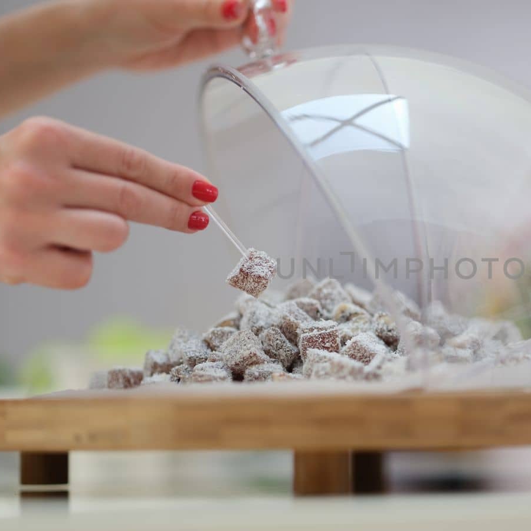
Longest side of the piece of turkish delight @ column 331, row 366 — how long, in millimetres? 28 millimetres
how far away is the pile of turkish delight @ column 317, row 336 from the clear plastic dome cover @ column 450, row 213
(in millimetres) 92 millimetres
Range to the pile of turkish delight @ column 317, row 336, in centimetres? 63.2 centimetres
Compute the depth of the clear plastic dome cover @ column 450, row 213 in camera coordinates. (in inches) 24.9 inches
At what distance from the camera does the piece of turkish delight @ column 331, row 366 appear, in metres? 0.592 metres
